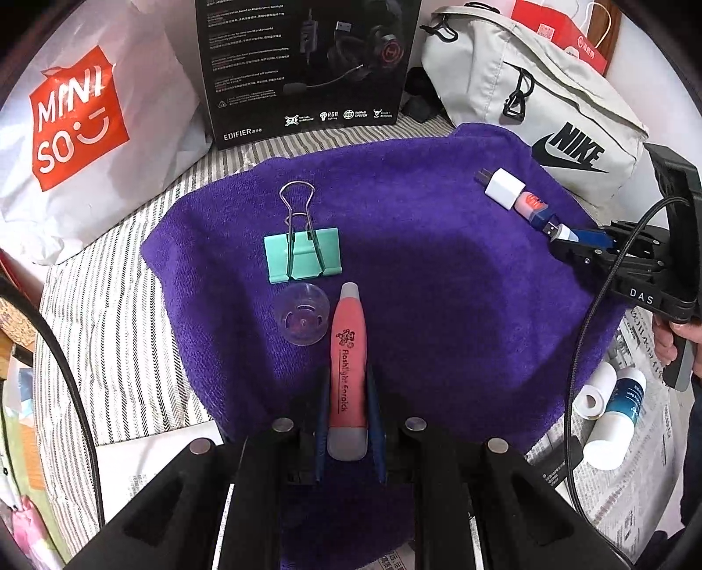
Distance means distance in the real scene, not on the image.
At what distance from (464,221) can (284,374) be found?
6.56 inches

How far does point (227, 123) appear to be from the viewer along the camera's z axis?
7.85 inches

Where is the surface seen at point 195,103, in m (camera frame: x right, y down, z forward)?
(-0.140, -0.185, 0.166)

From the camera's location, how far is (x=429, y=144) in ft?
0.622

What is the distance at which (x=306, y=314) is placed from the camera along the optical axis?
0.456 feet

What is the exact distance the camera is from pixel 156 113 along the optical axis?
12.5 cm

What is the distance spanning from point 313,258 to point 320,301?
25mm

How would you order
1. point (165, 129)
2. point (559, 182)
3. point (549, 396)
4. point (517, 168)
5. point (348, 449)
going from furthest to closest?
point (559, 182) → point (517, 168) → point (165, 129) → point (549, 396) → point (348, 449)

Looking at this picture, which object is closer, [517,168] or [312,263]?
[312,263]

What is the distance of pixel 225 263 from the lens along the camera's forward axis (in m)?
0.143

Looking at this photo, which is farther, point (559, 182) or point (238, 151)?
point (559, 182)

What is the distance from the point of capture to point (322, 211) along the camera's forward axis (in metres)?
0.175

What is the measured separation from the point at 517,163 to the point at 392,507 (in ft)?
1.032

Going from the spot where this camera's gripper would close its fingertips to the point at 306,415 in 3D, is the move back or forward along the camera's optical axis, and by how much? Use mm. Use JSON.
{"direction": "back", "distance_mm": 48}

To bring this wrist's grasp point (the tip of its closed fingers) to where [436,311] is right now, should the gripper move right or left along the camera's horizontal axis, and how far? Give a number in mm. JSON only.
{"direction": "right", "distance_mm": 51}

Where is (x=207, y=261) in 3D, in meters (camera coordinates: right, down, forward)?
(-0.076, -0.023, 0.131)

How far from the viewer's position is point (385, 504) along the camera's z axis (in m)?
0.098

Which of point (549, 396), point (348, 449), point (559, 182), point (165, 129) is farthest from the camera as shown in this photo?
point (559, 182)

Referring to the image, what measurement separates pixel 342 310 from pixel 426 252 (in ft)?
0.244

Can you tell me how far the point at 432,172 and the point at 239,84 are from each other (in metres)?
0.194

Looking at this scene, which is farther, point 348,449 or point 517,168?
point 517,168

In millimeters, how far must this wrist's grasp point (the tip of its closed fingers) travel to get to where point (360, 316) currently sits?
30

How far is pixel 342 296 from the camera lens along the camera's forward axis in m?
0.138

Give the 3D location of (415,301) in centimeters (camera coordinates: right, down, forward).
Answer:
(3.9, -0.2, 15.0)

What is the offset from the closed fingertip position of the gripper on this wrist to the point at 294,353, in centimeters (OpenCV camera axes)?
(-2.6, -1.0, 0.1)

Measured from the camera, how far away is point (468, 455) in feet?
0.212

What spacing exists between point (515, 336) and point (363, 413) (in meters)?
0.108
